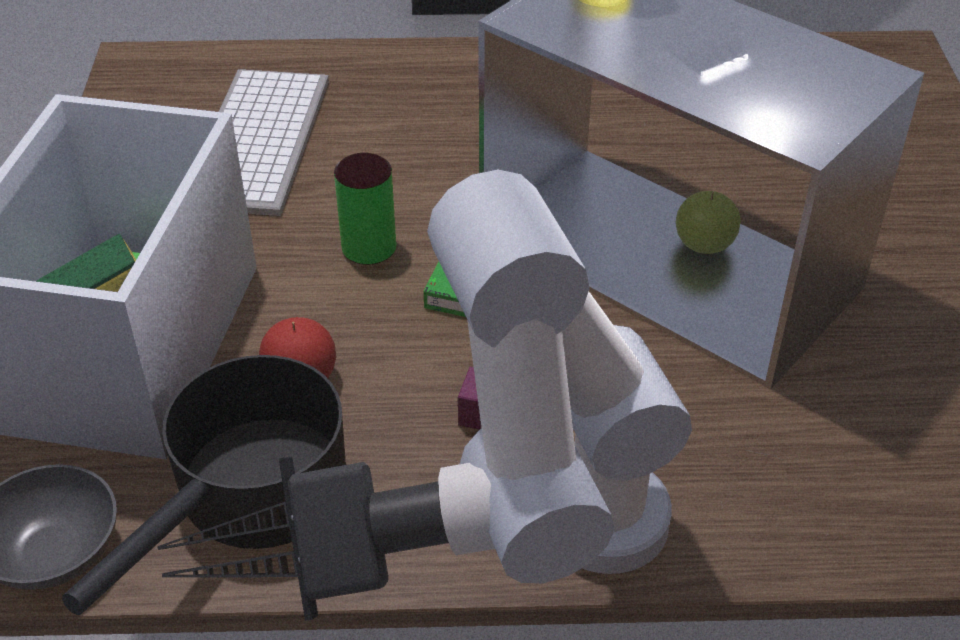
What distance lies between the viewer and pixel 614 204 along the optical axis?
159.0 centimetres

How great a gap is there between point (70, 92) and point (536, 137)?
7.428 ft

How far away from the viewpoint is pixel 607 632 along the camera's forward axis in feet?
7.337

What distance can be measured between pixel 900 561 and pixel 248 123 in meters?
0.990

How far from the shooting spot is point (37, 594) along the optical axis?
46.73 inches

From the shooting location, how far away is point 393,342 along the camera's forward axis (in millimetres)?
1426

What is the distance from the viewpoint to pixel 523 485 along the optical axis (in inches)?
38.13

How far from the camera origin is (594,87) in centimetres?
179.1

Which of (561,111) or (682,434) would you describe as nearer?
(682,434)

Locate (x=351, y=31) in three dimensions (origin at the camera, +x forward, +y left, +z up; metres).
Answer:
(3.670, 0.369, 0.829)

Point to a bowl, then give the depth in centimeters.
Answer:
(53,525), 123.9 centimeters

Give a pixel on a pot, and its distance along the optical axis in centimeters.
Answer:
(233, 448), 130.9 centimeters

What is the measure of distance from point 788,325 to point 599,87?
598mm

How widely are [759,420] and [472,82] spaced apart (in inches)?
27.76

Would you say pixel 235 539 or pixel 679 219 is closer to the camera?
pixel 235 539

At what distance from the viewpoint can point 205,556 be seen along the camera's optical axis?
121.8cm

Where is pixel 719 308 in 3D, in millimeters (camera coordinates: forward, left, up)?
(1454, -273, 13)

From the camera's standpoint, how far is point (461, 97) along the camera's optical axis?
5.819ft

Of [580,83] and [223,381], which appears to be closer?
[223,381]
